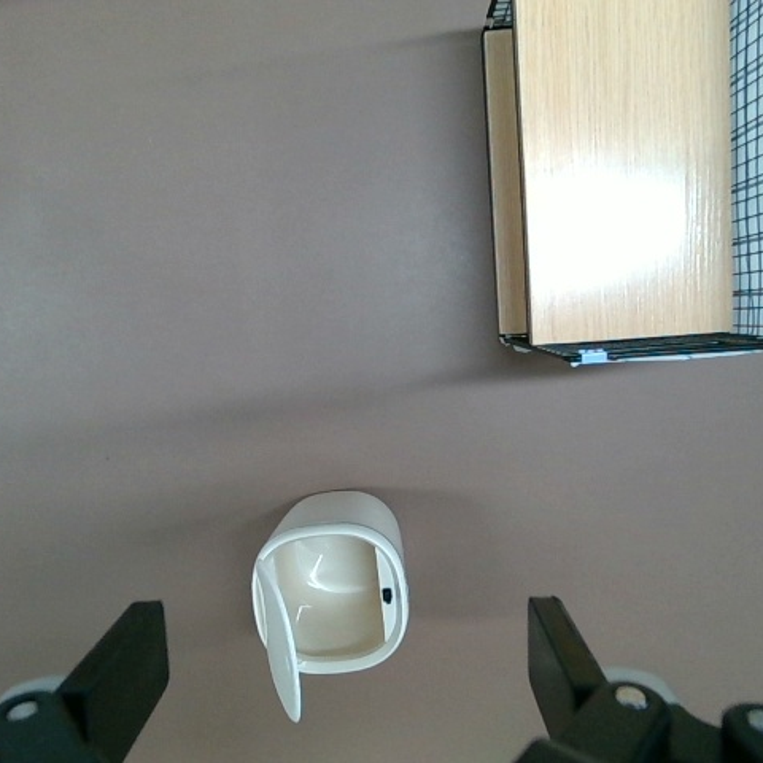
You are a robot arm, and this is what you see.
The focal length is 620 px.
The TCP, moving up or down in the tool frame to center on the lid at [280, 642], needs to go 20 centimetres down.
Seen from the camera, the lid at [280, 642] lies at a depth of 50 centimetres.
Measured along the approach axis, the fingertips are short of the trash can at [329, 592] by 35 centimetres.
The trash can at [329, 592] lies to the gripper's left.
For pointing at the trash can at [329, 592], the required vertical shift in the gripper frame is down.
